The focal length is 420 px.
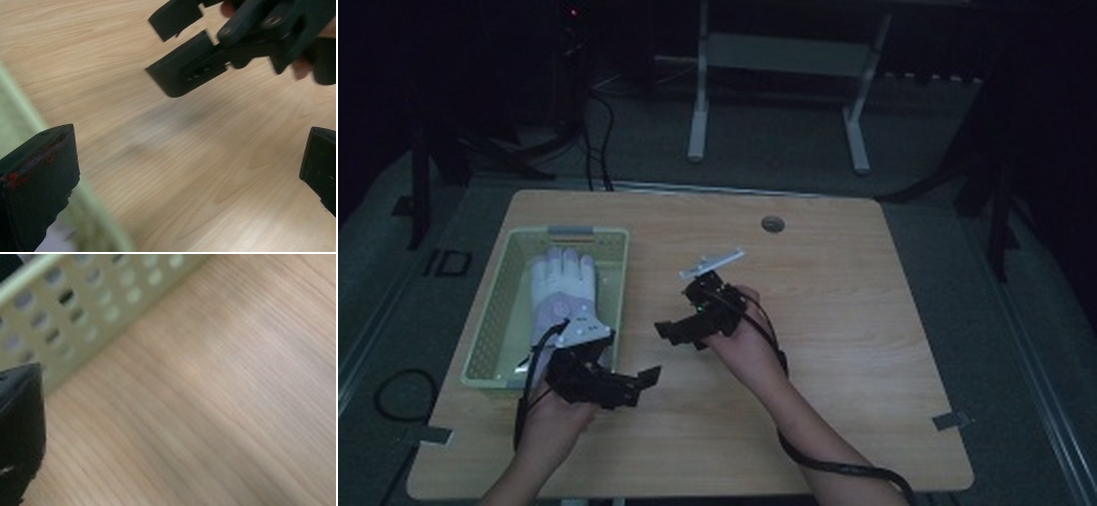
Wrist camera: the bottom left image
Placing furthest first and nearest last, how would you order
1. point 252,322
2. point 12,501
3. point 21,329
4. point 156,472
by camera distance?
point 252,322, point 156,472, point 21,329, point 12,501

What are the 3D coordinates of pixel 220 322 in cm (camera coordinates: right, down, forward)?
(2.8, -3.1, 22.4)

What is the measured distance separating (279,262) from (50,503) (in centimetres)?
17.5

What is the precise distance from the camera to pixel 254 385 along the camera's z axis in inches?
8.15

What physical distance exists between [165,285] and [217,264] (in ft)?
0.12

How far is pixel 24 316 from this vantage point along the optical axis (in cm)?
16.5

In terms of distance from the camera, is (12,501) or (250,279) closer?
(12,501)

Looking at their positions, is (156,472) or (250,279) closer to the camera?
(156,472)

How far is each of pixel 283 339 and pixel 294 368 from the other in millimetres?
17

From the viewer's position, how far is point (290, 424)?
19.7cm

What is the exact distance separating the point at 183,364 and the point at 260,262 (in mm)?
75

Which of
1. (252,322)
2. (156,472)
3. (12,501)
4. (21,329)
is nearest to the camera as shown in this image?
(12,501)

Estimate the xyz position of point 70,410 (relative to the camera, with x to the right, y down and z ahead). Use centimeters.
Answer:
(-5.1, 1.6, 21.7)

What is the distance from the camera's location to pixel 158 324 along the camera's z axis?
0.23 m

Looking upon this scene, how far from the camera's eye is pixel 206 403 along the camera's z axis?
207mm

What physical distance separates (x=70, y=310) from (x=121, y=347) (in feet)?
0.16

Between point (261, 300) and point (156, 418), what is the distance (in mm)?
85

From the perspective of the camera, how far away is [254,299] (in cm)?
22.6

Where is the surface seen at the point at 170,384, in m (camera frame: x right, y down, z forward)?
(0.001, 0.002, 0.214)

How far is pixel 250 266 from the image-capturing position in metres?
0.23

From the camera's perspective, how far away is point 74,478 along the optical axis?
202 mm

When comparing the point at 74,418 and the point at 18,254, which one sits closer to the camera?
the point at 18,254

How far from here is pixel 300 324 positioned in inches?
8.52
